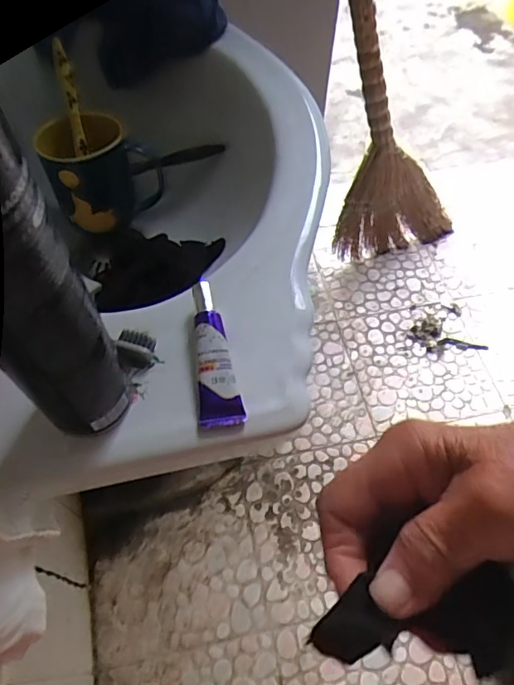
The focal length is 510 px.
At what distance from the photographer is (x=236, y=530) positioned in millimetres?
999

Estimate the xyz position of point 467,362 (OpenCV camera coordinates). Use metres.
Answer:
(0.489, 0.047, 1.193)

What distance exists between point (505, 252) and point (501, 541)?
1.360m

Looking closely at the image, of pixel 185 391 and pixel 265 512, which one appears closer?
pixel 185 391

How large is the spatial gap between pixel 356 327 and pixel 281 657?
70.5 cm

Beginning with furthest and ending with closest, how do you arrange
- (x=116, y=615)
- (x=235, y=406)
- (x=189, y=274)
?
(x=116, y=615) → (x=189, y=274) → (x=235, y=406)

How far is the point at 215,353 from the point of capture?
0.318 m

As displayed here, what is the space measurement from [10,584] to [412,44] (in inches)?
94.03

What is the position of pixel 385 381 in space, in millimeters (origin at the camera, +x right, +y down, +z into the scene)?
(292, 90, 1167)

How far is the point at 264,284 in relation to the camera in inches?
14.55

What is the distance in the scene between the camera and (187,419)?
1.013ft

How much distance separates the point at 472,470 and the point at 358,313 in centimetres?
106.9

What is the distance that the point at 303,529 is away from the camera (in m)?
0.993

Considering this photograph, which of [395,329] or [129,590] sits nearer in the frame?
[129,590]

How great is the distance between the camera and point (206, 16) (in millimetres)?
525

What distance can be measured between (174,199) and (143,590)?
2.398 feet

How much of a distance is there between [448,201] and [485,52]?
1.101 metres

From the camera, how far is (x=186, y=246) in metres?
0.507

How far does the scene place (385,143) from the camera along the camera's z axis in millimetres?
1081

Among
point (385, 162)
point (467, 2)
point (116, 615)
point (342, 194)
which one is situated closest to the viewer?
point (116, 615)

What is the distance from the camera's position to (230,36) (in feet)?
1.742

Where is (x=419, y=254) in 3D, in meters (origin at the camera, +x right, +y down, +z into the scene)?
(0.430, -0.234, 1.357)

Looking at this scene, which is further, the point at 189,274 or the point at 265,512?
the point at 265,512
